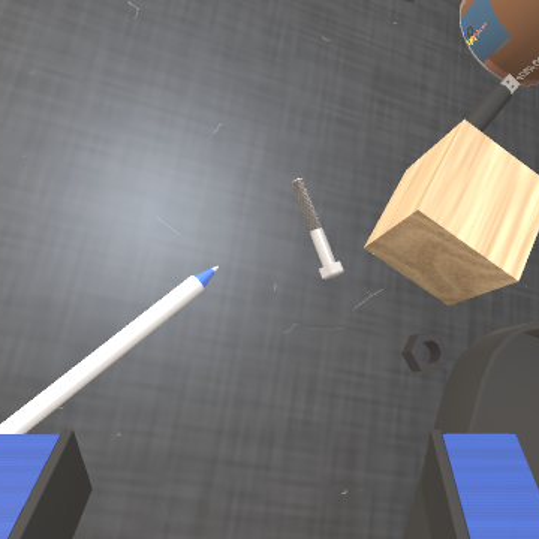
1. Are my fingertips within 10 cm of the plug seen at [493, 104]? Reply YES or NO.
NO
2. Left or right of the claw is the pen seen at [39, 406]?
Left, I think.
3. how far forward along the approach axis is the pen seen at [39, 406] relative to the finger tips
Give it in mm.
65 mm.
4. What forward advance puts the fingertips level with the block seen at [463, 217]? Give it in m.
Approx. 0.120 m.
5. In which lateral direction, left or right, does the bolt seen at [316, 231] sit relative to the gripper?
I'm going with right.
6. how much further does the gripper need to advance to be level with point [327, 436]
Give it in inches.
Approximately 3.3 in.
